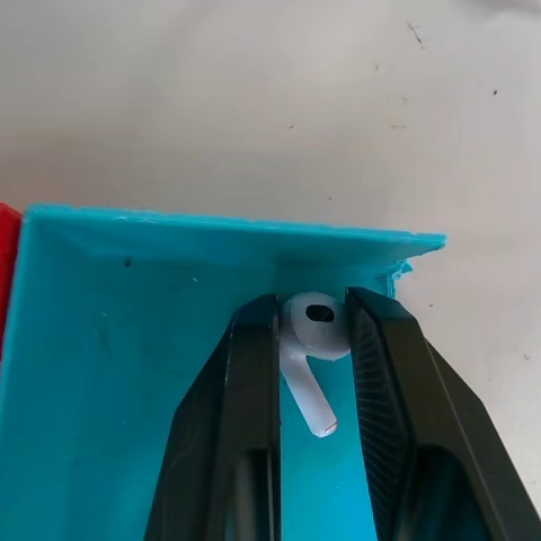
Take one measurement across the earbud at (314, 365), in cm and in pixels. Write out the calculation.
True span ≈ 3.2 cm
Endpoints: (312, 292), (317, 436)
Apparent span = √((317 - 312)² + (436 - 292)²) = 144 px
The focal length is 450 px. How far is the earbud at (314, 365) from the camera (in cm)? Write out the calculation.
Distance from the camera = focal length · true span / apparent span = 450 · 3.2 / 144 = 10.0 cm
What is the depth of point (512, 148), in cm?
13.6
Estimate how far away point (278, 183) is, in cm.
12.0
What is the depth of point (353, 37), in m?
0.13
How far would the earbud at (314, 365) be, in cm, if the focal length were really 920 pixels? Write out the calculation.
Distance from the camera = focal length · true span / apparent span = 920 · 3.2 / 144 = 20.4 cm
